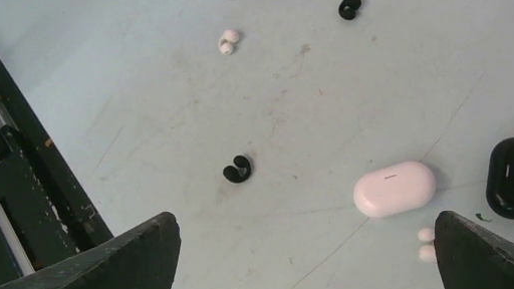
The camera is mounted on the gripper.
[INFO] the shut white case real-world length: 67 mm
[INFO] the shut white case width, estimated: 38 mm
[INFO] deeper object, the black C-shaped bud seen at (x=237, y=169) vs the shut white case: the black C-shaped bud
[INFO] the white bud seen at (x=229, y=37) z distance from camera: 464 mm
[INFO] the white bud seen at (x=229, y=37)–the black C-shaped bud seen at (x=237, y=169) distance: 152 mm
